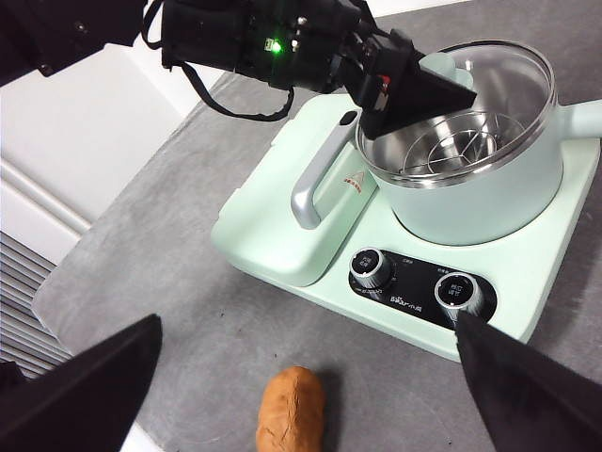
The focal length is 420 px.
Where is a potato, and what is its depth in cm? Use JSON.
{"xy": [292, 411], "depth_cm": 36.0}
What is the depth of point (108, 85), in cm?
146.2
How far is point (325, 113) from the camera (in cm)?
53.4
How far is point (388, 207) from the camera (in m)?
0.43
